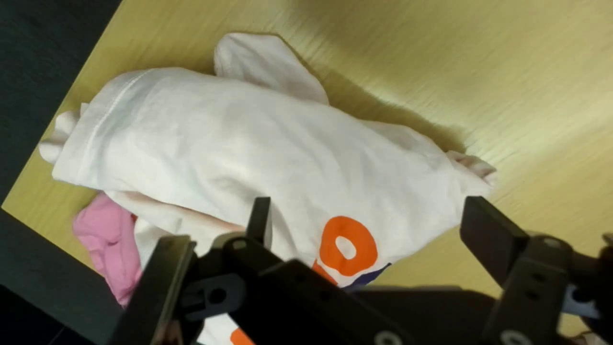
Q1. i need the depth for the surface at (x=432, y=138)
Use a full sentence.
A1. The surface at (x=432, y=138) sits 9.9 inches from the camera.

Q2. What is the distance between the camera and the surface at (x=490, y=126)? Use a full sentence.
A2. The camera sees the surface at (x=490, y=126) at a depth of 9.7 inches.

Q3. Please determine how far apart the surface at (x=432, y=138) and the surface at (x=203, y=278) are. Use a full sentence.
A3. A string stretched from the surface at (x=432, y=138) to the surface at (x=203, y=278) would measure 7.8 inches.

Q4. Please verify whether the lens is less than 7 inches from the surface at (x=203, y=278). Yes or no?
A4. Yes

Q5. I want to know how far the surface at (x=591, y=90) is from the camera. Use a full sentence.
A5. From the lens, the surface at (x=591, y=90) is about 9.0 inches away.

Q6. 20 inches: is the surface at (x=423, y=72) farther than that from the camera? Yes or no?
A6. No

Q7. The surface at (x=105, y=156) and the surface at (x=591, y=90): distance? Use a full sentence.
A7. The estimated distance from the surface at (x=591, y=90) to the surface at (x=105, y=156) is 12.5 inches.

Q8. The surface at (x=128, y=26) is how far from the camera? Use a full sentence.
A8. From where the picture was taken, the surface at (x=128, y=26) is about 9.6 inches away.

